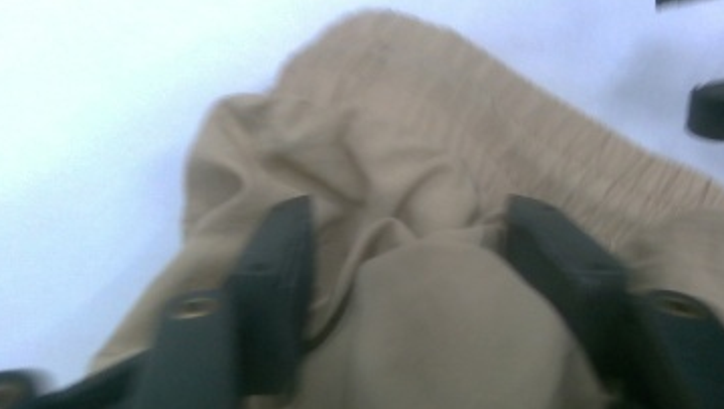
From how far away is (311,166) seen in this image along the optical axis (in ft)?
0.481

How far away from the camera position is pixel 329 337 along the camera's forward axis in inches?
3.63

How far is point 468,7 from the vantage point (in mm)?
243

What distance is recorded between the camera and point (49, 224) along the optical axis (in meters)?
0.150

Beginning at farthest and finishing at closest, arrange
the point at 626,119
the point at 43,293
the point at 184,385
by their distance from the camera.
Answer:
1. the point at 626,119
2. the point at 43,293
3. the point at 184,385

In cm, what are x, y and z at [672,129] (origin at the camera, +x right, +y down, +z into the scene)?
(15.6, -3.8, 21.7)

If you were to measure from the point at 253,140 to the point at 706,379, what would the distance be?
0.444ft

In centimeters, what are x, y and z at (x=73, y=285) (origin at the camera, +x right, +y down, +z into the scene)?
(-9.3, 2.6, 14.2)

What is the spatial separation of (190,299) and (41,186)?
0.122 m

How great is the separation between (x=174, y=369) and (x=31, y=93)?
0.562ft

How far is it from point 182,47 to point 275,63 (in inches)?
1.66

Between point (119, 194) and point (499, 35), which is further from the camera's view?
point (499, 35)

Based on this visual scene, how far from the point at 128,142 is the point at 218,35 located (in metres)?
0.070

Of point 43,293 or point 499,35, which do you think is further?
point 499,35

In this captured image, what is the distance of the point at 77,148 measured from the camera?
16.6 centimetres

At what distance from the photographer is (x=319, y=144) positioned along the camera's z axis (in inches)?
6.01

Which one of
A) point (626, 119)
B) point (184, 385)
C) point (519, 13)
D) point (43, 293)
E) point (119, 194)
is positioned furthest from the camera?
point (519, 13)

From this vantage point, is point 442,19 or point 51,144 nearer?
point 51,144

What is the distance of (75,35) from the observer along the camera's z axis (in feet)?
0.638

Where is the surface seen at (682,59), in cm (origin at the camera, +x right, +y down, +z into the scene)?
(18.4, -8.3, 24.6)

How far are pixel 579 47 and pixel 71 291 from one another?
0.262 m

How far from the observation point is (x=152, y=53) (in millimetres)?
195

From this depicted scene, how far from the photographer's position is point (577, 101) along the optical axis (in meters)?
0.217
